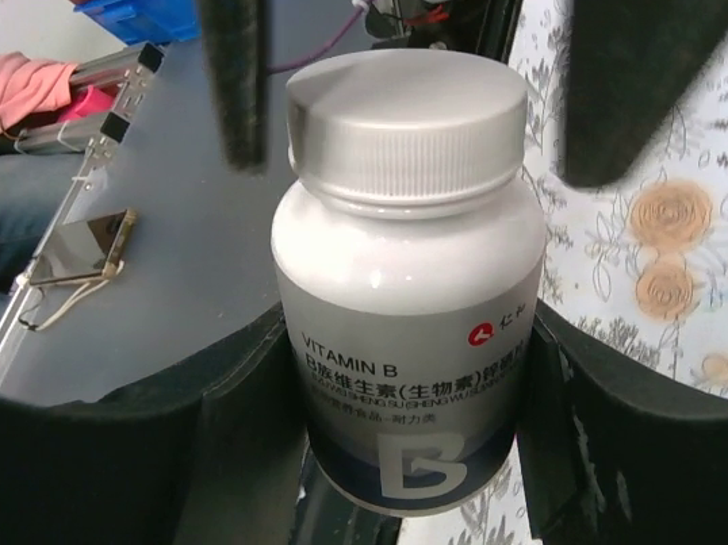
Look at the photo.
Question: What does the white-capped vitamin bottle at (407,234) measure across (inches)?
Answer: Approx. 1.8 inches

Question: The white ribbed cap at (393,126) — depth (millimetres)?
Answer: Approx. 70 millimetres

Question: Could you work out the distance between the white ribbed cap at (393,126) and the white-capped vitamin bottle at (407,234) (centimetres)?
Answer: Approx. 1.7 centimetres

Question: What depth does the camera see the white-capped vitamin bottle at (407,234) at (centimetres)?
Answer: Approx. 8.0 centimetres

